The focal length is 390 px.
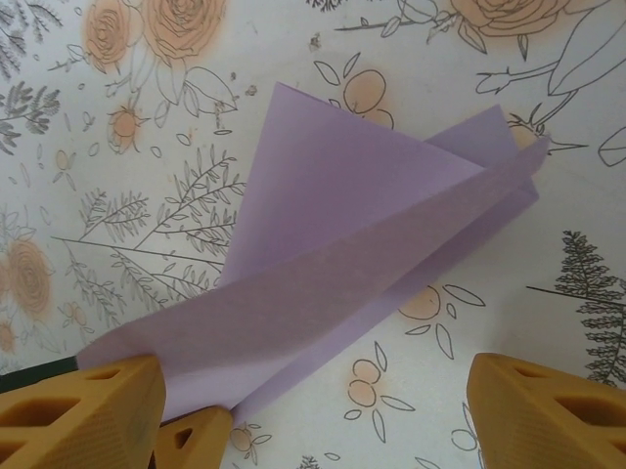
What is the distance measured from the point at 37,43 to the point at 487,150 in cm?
20.2

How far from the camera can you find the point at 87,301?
0.189 meters

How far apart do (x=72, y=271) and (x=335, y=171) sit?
0.153 metres

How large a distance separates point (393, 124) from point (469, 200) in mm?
30

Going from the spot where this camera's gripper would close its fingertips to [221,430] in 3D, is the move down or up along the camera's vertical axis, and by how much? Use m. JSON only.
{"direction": "down", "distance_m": 0.034}

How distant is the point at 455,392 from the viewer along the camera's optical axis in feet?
0.356

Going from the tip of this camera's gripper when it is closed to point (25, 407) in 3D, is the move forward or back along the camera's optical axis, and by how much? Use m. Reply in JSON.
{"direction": "back", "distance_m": 0.023}

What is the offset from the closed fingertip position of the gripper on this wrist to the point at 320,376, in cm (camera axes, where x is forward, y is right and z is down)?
(3.6, 0.2, 1.4)

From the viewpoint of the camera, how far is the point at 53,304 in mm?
204

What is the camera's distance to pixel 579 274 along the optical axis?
0.296 ft

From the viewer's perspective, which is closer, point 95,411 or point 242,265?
point 95,411

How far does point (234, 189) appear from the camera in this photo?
0.443ft

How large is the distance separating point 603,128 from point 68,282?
223 mm

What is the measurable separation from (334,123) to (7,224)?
0.208m

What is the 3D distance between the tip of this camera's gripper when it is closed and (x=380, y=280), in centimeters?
3.1

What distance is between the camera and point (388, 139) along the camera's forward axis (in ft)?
0.348

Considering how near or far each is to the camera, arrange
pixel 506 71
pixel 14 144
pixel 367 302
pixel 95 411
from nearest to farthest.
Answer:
pixel 95 411 → pixel 506 71 → pixel 367 302 → pixel 14 144

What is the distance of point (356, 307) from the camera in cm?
11.4

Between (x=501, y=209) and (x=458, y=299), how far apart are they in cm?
2.7

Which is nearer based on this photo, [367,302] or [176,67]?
[367,302]

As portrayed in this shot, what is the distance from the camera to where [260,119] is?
0.126 m

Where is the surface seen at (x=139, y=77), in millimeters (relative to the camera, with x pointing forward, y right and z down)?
(149, -68, -61)

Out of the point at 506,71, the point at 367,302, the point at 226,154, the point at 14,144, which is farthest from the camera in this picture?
the point at 14,144

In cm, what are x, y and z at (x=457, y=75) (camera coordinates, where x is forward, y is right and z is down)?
(9.6, 3.6, -4.0)

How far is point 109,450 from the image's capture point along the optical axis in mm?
72

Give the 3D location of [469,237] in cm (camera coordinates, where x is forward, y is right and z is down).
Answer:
(10.1, 4.1, 0.1)

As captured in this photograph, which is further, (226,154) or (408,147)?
(226,154)
